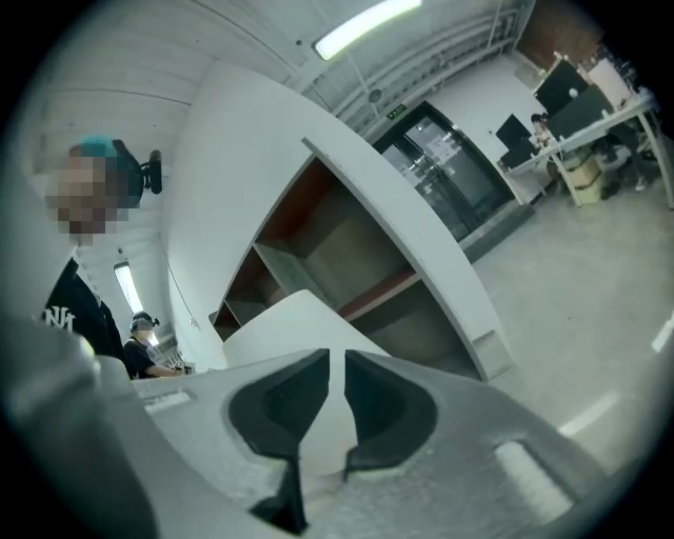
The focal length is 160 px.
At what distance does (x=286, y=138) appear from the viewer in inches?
15.64

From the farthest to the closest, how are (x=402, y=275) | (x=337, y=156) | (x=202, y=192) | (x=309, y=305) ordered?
(x=202, y=192) > (x=337, y=156) > (x=402, y=275) > (x=309, y=305)

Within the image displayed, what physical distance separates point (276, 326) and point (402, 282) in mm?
190

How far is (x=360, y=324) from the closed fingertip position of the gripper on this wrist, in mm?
349

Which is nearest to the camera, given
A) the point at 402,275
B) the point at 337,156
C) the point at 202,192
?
the point at 402,275

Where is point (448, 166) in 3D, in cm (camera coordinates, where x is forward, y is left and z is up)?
(217.9, -195.3, 179.4)

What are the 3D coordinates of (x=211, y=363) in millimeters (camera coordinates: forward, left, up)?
(1391, 1487, -1127)

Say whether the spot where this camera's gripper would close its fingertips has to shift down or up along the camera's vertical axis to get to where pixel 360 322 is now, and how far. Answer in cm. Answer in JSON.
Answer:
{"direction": "down", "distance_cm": 10.1}

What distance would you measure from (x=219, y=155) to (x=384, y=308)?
3.077 ft

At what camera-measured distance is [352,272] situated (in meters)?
0.407

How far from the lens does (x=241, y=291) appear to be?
1.786ft

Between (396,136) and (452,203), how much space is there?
1.611 meters

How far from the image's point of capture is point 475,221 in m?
2.194

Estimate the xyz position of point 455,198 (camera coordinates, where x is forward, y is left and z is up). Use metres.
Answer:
(2.259, -2.058, 1.219)

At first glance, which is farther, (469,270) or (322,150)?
(322,150)

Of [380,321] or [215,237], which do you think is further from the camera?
[215,237]

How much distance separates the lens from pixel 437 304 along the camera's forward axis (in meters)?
0.334

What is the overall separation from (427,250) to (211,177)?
961mm

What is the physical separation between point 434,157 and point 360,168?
10.092ft

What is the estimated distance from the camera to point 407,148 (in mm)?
2399

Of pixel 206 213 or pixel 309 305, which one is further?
pixel 206 213

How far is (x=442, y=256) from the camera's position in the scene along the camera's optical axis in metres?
0.314

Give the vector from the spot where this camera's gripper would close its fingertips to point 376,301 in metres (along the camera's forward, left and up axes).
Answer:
(0.154, -0.073, -0.004)

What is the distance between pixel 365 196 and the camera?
0.768 ft

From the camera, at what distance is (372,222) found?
1.164 feet

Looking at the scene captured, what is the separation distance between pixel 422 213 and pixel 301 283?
13.05 inches

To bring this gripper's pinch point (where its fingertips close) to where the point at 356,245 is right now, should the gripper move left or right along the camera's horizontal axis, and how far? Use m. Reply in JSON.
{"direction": "right", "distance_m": 0.053}
